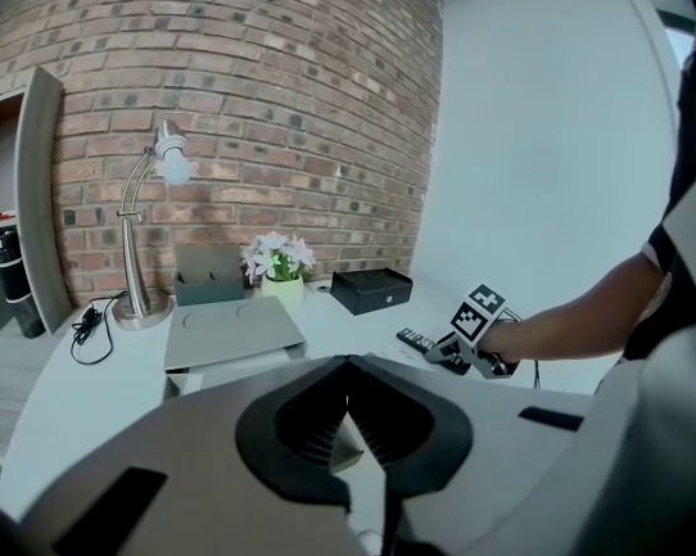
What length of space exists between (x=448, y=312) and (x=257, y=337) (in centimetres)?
62.3

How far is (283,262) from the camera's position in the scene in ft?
1.492

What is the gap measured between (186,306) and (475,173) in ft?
3.653

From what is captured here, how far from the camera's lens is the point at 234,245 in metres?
0.447

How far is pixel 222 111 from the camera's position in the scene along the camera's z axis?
34.0cm

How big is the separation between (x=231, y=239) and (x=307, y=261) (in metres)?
0.242

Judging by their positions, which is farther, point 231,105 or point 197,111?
point 231,105

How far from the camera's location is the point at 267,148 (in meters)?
0.450

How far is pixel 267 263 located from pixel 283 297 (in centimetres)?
11.3

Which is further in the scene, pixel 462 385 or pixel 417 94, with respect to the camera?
pixel 417 94

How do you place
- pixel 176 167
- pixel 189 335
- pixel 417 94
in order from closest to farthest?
pixel 176 167, pixel 189 335, pixel 417 94

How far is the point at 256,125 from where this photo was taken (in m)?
0.404

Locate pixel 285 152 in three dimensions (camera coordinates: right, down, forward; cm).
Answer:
(-18.1, -36.5, 48.2)

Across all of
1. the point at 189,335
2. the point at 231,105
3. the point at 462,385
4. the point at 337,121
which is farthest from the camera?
the point at 337,121

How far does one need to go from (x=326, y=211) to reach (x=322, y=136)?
0.809ft

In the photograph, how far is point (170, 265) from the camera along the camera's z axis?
1.368ft

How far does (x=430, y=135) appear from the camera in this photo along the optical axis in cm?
77.7

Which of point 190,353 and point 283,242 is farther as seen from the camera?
point 283,242

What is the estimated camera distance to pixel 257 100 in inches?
14.69

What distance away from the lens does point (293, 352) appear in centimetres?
34.5

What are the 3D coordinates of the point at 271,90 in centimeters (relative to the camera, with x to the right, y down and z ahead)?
(-21.2, -52.0, 37.8)

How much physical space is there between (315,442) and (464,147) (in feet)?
3.550

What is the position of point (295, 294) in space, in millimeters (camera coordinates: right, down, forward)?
(-144, 47, 526)
